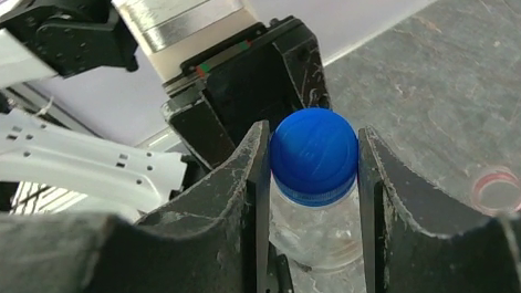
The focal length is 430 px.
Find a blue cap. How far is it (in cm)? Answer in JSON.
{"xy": [313, 143], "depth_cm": 13.9}
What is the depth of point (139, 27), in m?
0.176
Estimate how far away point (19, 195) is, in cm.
92.4
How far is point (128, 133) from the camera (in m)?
0.821
